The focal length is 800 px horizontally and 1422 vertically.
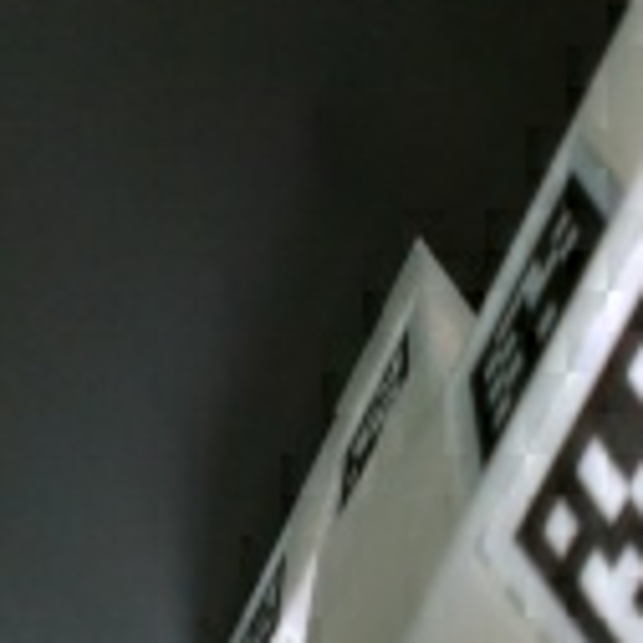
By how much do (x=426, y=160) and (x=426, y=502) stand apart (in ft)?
0.268

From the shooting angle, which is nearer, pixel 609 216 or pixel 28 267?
pixel 609 216

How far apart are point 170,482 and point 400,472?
3.65 inches

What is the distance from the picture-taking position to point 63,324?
0.624 ft

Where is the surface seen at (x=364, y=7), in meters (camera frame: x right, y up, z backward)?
(0.009, 0.037, -0.171)

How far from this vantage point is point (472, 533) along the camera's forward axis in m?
0.085

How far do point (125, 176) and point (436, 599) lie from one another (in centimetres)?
11.6

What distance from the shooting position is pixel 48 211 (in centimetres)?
18.7

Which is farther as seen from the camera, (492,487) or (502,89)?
(502,89)

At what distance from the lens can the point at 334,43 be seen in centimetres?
17.3

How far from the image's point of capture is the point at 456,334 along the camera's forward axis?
136mm

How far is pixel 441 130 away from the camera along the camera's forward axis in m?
0.173

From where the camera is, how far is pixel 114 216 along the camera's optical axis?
0.185 meters

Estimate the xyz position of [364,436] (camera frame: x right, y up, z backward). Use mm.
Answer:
(8, -11, -142)

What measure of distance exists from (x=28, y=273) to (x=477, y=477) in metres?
0.131

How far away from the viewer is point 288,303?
0.183m

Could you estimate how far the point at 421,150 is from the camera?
17.4cm

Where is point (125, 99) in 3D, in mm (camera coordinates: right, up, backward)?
(-42, 26, -180)

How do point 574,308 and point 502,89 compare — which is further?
point 502,89

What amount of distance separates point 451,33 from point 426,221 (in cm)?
2.3

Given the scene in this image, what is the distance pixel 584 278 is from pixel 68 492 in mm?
145
